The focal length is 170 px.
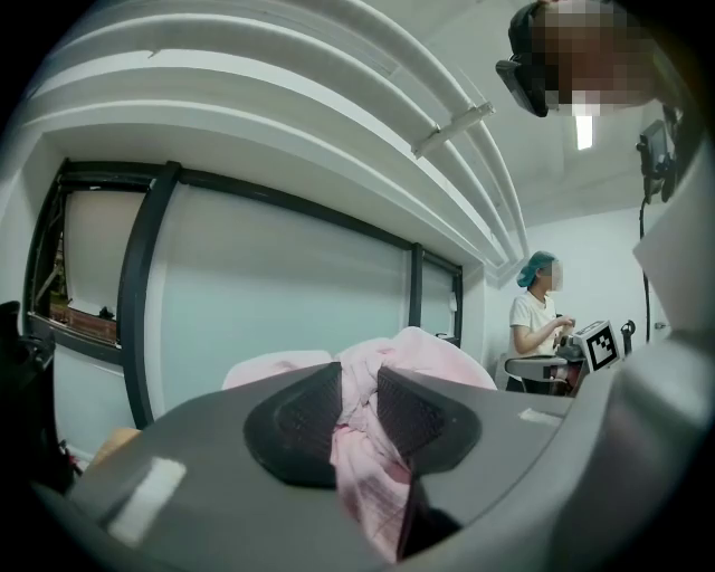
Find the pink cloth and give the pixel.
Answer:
[364, 423]

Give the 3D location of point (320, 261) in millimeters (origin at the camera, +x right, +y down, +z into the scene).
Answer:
(-225, -125, 1010)

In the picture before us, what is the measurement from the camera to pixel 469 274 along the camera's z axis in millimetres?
1795

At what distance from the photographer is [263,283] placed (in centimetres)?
81.3

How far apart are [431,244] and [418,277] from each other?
0.337m

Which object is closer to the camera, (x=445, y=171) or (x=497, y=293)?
(x=445, y=171)

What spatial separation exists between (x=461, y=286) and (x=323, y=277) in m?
1.702

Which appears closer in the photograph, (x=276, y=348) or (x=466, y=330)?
(x=276, y=348)

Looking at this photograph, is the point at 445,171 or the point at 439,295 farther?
the point at 439,295

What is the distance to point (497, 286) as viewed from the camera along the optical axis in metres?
2.096

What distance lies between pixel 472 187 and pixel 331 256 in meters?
1.035

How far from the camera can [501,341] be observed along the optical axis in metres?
1.974

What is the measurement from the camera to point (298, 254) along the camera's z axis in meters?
0.937

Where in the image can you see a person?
(536,317)

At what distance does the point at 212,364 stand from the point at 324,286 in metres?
0.740

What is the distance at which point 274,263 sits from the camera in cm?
85.5

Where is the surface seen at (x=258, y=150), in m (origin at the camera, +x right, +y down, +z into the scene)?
(-0.399, -0.538, 0.522)

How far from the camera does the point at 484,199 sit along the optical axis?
3.209 ft

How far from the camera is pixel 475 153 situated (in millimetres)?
1306
